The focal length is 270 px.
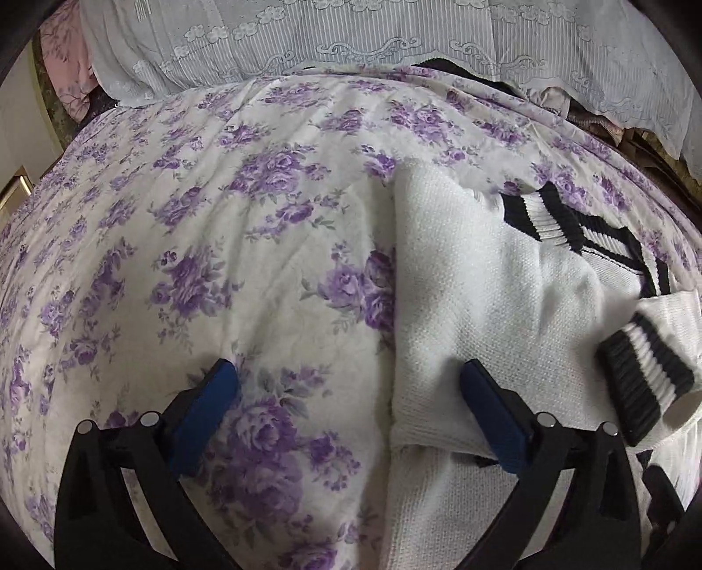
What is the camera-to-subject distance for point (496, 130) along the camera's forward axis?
8.76 inches

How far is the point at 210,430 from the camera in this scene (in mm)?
77

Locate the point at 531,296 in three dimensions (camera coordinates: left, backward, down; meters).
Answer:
(-0.093, -0.114, 0.004)

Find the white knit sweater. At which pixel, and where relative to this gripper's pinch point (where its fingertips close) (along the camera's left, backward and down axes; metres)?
(482, 298), offset (-0.063, 0.016, -0.030)

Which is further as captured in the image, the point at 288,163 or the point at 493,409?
the point at 288,163

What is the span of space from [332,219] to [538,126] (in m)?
0.302

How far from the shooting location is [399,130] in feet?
0.685

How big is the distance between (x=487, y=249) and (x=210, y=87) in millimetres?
512

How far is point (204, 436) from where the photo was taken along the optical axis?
0.073 m

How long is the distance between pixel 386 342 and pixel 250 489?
0.263ft

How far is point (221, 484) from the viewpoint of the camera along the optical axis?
7.1cm

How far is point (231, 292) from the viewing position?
11.7 centimetres

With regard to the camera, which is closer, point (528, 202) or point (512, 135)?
point (528, 202)

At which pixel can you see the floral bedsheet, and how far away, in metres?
(197, 246), 0.136 metres

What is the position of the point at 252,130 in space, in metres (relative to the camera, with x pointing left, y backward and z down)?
(0.093, -0.216, -0.153)

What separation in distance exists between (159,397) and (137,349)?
0.102ft

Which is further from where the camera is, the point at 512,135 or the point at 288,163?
the point at 512,135

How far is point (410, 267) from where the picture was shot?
0.124m

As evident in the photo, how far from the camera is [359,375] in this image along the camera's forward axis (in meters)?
0.101
